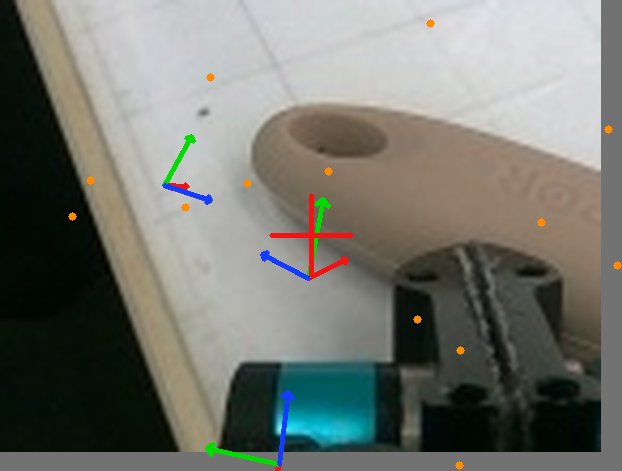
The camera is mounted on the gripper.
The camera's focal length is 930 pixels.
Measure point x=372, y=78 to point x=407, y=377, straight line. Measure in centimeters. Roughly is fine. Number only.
7
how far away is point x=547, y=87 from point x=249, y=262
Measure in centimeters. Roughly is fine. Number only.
5
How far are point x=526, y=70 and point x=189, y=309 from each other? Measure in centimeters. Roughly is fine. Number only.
6
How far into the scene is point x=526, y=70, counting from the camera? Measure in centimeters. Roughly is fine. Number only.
14
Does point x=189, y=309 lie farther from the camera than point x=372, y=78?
No.
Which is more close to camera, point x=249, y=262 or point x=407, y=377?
point x=407, y=377
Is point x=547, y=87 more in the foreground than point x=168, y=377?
No.
